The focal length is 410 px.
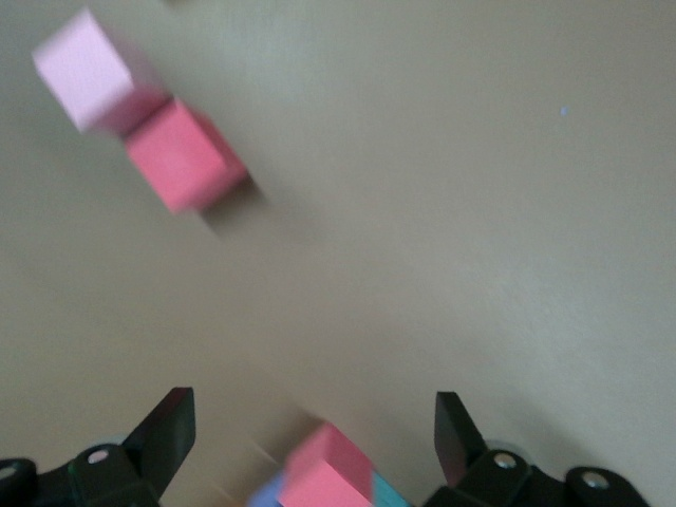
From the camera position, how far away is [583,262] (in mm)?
366

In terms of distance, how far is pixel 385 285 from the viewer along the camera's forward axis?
1.249 feet

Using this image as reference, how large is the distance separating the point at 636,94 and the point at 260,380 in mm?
423

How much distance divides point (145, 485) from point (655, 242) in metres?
0.425

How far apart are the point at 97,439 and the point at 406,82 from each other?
0.468m

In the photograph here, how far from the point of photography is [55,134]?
0.380 metres

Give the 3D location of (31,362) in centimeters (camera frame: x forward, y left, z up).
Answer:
(41.7, 31.9, -10.8)

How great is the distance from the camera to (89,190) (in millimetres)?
386

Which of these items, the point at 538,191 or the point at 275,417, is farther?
the point at 275,417

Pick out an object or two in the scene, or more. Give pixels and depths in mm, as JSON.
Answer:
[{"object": "loose red block", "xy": [185, 156], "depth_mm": 315}, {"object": "pink block", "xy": [91, 72], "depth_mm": 309}]

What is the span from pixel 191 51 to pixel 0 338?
1.136ft

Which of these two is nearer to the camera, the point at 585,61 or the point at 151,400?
the point at 585,61

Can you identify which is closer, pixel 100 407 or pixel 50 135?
pixel 50 135

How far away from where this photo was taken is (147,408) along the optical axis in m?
0.416

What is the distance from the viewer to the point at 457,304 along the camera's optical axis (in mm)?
379

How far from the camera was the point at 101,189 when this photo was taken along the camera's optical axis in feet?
1.263

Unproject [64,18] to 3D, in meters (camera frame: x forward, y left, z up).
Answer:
(0.364, 0.248, 0.215)

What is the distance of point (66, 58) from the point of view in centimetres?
30.9
